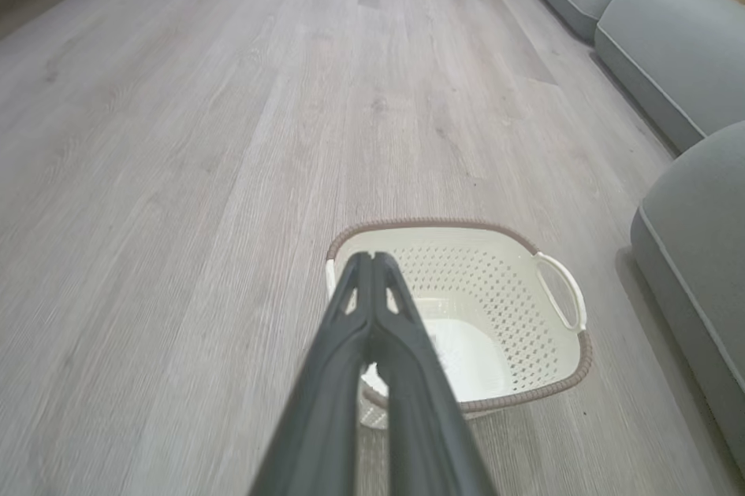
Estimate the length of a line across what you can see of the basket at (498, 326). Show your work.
True size ≈ 27.2 cm
Endpoints: (383, 223), (568, 388)
Apparent size = √((568 - 383)² + (388 - 223)²) = 248 px
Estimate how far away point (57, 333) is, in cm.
48.0
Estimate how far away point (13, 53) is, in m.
0.840
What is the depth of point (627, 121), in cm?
130.7
